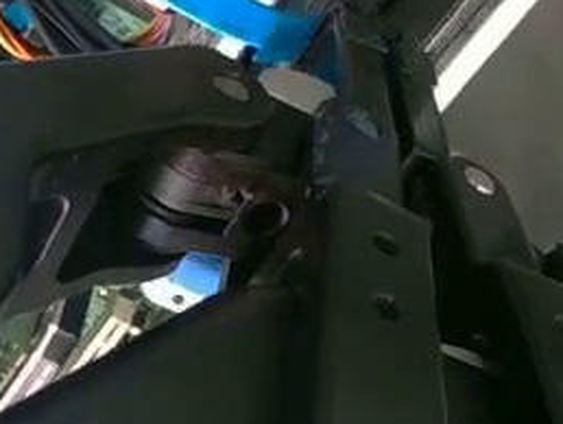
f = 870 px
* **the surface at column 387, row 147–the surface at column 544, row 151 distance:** 11 cm
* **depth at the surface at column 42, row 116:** 9 cm
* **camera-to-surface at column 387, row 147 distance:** 12 cm
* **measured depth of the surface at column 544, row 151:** 21 cm
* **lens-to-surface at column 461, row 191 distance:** 12 cm
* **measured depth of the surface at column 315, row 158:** 11 cm
